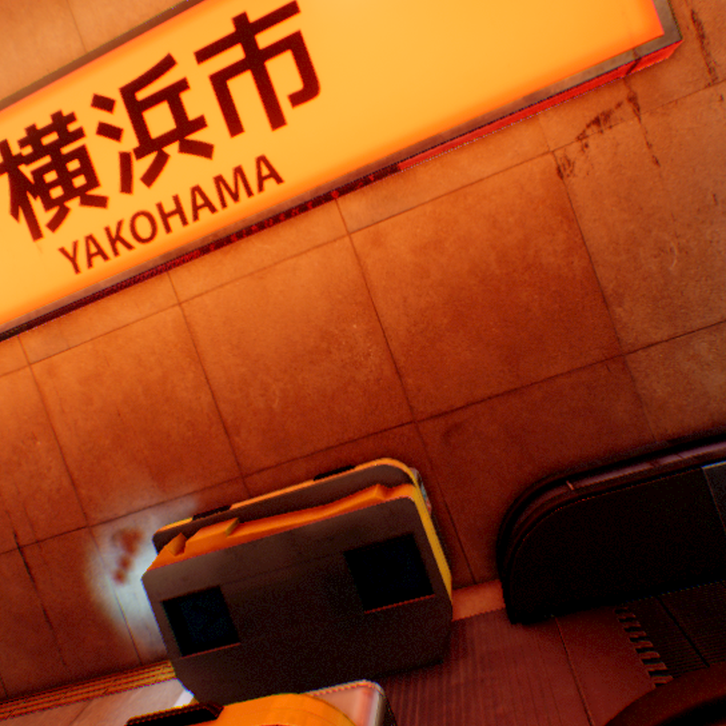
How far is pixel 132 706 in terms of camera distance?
3485mm

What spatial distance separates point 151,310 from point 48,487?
189 centimetres

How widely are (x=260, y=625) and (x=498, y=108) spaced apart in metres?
3.71

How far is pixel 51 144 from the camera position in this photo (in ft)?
10.8

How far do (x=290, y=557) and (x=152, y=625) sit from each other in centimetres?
202

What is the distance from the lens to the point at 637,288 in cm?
283

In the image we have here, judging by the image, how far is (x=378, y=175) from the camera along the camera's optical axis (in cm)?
292

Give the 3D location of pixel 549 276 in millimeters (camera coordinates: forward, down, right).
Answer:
(2923, -611, 1315)

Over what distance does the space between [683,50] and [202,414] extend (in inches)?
169

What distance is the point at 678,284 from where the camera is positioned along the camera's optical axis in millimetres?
2775

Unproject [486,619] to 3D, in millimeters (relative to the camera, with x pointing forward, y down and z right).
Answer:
(2886, 1677, 819)

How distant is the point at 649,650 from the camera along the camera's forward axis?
7.36ft

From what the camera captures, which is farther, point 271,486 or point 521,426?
point 271,486

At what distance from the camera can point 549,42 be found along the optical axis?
255 centimetres

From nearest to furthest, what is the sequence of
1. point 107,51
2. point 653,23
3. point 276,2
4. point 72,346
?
point 653,23, point 276,2, point 107,51, point 72,346

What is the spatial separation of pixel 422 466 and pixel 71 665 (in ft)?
12.3

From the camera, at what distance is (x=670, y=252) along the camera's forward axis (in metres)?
2.76

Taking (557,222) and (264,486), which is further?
(264,486)

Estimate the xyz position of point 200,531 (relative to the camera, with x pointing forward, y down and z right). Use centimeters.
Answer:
(305, 115, -110)

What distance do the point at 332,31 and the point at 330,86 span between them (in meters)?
0.36

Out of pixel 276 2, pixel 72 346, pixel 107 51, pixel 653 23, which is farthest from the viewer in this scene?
pixel 72 346

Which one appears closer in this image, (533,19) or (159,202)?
(533,19)

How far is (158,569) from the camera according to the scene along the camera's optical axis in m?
3.02
